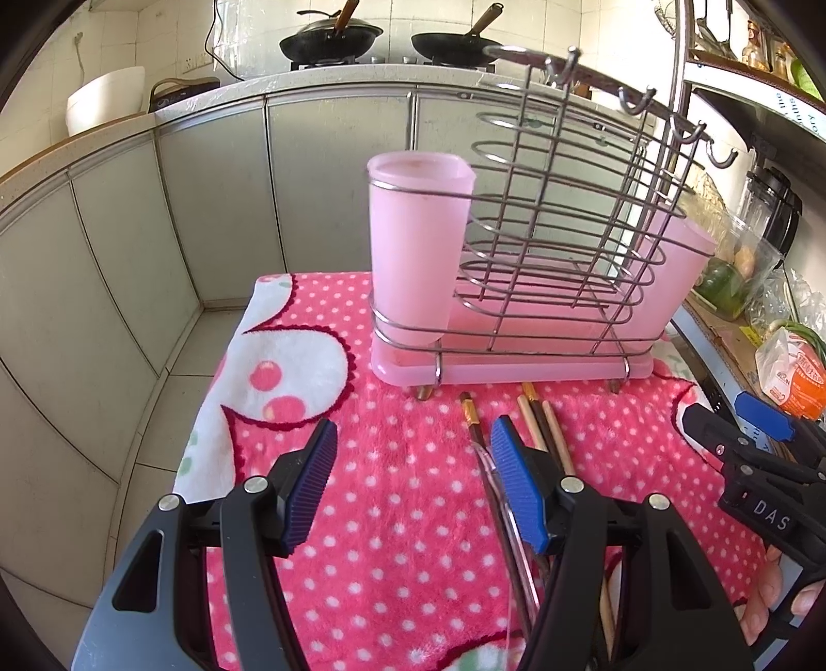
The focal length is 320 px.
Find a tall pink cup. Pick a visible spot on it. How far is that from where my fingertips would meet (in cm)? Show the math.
Where the fingertips would meet: pixel (413, 423), depth ≈ 13.1 cm
Tall pink cup: pixel (417, 234), depth ≈ 16.5 cm
Forward = object depth - fingertip depth = 16.5 - 13.1 = 3.4 cm
Right of the fingertips ≈ 0.2 cm
Down from the fingertips ≈ -9.2 cm
Straight-line distance = √(forward² + right² + down²) = √(3.4² + 0.2² + (-9.2)²) = 9.8 cm
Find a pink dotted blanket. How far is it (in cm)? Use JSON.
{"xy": [397, 581], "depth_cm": 14.7}
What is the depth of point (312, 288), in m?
0.339
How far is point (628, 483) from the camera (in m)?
0.192
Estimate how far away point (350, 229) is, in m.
0.883
